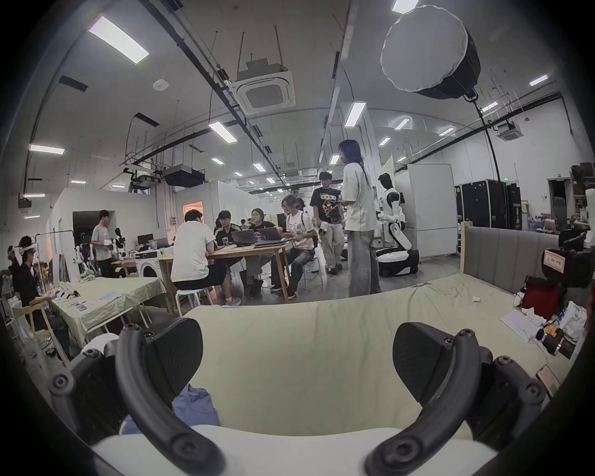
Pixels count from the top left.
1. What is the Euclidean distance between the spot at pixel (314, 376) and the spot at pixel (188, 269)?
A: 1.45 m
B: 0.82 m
A: 1.45 m
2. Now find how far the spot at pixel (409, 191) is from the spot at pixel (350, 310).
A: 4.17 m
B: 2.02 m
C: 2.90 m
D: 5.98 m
C: 2.90 m
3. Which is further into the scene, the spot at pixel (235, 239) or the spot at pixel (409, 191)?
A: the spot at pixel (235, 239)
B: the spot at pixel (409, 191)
B: the spot at pixel (409, 191)
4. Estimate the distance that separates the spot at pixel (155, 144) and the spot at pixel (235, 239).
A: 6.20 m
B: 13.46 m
A: 6.20 m
